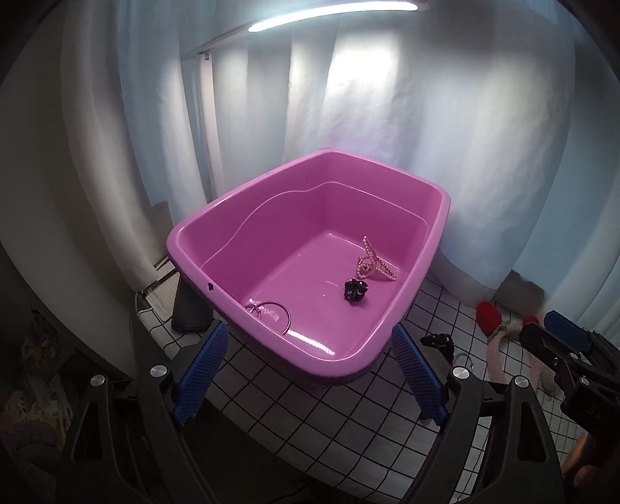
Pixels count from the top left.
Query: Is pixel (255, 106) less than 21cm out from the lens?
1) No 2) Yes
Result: 1) No
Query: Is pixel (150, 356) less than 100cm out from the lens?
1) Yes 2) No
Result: 1) Yes
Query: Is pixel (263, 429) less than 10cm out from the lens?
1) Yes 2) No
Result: 2) No
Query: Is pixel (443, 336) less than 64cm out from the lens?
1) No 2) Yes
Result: 2) Yes
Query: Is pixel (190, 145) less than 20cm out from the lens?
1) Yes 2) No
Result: 2) No
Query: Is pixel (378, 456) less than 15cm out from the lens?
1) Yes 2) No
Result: 2) No
